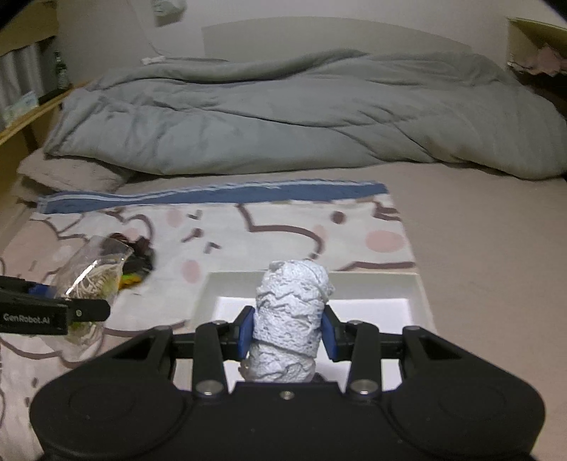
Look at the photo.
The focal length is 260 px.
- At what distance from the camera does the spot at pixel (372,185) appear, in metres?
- About 0.534 m.
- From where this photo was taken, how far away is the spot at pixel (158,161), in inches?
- About 23.8 in.
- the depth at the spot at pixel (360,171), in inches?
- About 23.3 in.
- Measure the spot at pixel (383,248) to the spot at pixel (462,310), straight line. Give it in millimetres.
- About 161 mm.
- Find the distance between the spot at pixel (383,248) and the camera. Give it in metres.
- About 0.398 m.
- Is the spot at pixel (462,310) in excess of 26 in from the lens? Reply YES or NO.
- NO.
